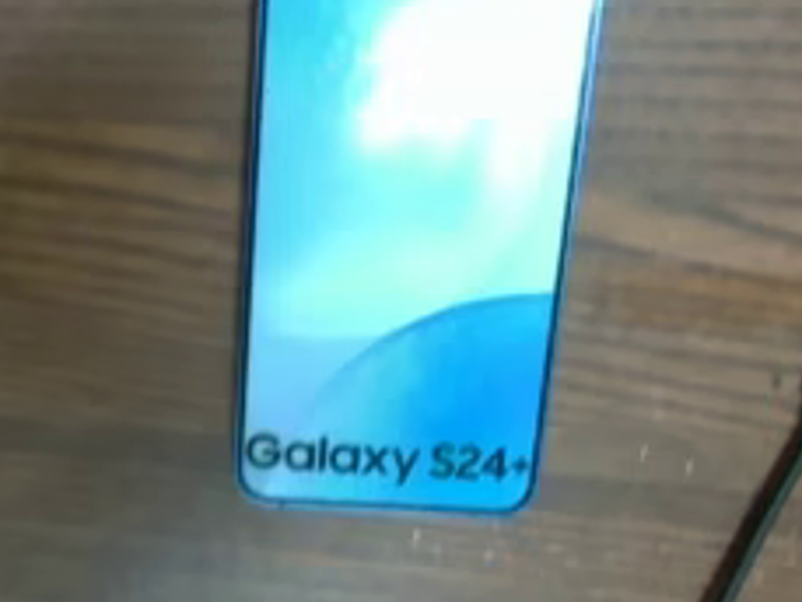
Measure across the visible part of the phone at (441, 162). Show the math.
Real size ≈ 7.5 cm
Endpoints: (249, 151), (574, 170)
Size in the image = √((574 - 249)² + (170 - 151)²) = 326 px
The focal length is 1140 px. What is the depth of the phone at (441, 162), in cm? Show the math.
Distance = focal length · real size / size in the image = 1140 · 7.5 / 326 = 26.2 cm
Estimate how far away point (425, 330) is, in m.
0.273
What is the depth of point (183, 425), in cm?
28.6
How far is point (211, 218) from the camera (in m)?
0.271
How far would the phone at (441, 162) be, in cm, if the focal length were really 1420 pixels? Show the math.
Distance = focal length · real size / size in the image = 1420 · 7.5 / 326 = 32.7 cm
